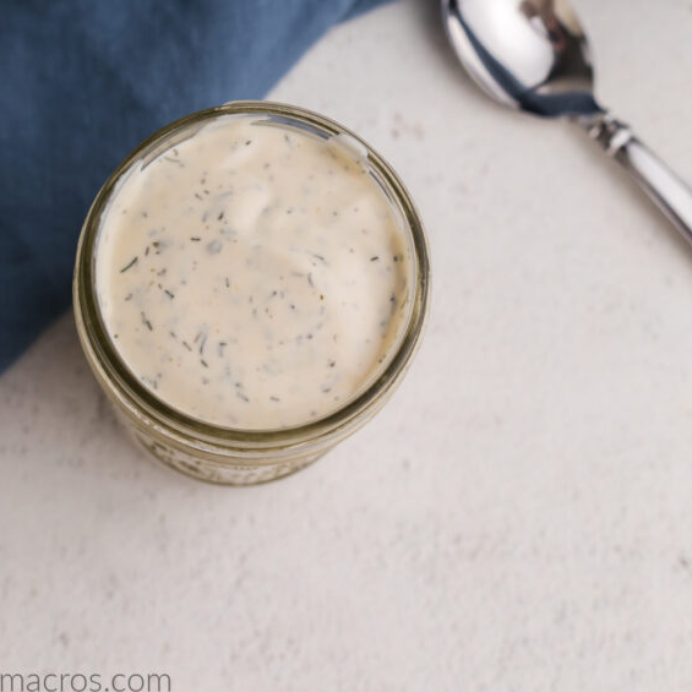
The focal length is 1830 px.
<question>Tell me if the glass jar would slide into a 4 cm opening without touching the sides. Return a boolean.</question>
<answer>false</answer>
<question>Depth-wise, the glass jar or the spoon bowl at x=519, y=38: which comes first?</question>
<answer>the glass jar</answer>
